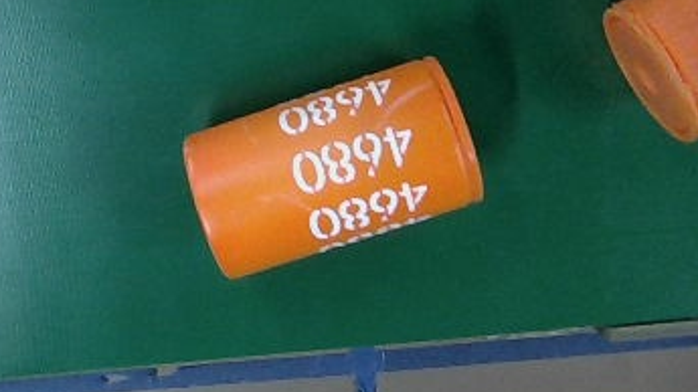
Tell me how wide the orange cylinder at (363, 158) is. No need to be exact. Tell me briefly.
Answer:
Something like 44 mm.
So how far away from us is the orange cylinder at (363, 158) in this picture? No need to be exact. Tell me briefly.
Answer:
Roughly 264 mm.
